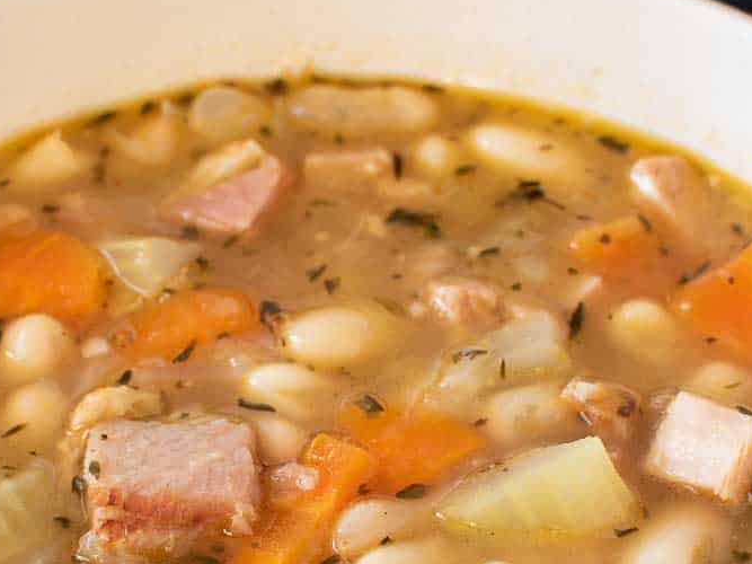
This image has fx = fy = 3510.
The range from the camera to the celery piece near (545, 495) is 42.6 cm.
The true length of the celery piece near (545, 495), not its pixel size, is 2.3 cm.
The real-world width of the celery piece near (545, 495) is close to 1.1 cm.
